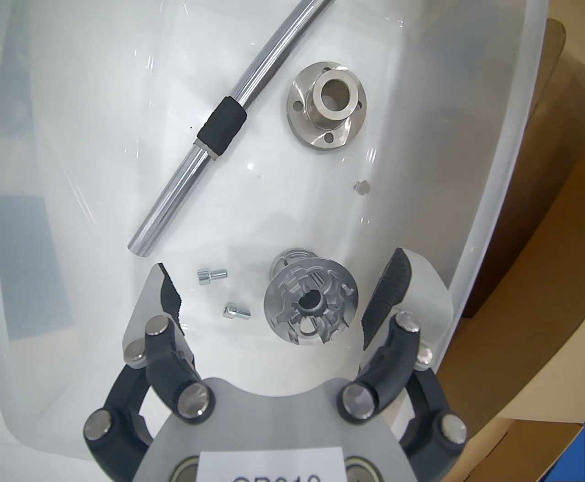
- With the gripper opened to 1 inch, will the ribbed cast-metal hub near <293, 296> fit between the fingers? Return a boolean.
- False
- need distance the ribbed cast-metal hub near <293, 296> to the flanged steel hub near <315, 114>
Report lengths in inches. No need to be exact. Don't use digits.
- Five inches.
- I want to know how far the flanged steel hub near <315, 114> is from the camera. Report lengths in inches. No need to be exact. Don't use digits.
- Six inches.
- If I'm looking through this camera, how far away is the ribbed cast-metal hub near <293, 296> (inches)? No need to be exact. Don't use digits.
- Four inches.
